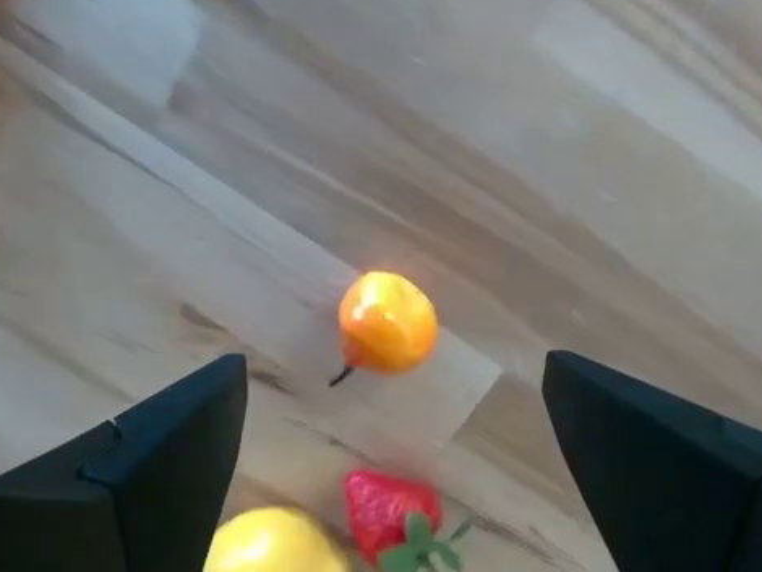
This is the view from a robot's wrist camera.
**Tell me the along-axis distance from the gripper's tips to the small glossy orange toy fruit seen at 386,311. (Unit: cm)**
4.6 centimeters ahead.

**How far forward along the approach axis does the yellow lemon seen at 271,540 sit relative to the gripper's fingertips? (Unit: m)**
Something like 0.035 meters.

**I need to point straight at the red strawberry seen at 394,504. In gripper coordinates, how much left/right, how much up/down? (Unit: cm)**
It's 0.1 centimeters to the right and 7.2 centimeters down in the gripper's frame.

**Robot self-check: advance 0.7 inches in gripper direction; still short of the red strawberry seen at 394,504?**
Yes

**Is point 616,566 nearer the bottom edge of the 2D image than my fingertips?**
Yes.

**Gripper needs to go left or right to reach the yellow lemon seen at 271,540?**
left

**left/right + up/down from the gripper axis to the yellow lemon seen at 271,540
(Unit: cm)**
To center the yellow lemon seen at 271,540 on the tool axis, the gripper moves 3.9 centimeters to the left and 8.4 centimeters down.

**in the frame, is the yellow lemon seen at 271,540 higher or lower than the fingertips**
The yellow lemon seen at 271,540 is lower in the frame.

